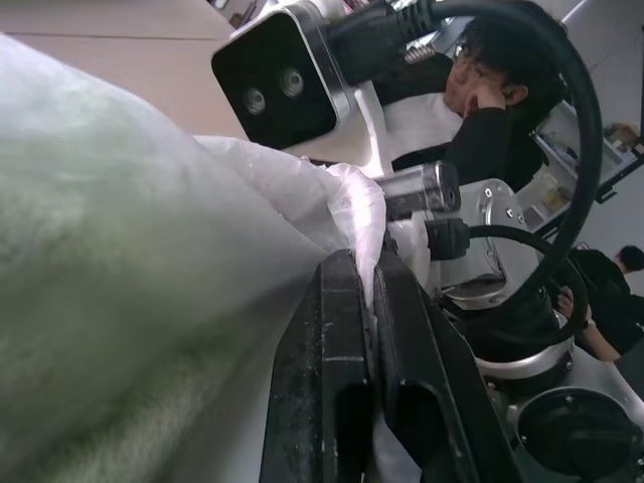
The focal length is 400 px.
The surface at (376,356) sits 0.067 m from the camera.
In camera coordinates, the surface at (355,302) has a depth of 0.071 m.
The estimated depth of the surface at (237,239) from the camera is 0.078 m.
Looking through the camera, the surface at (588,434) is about 0.212 m away.
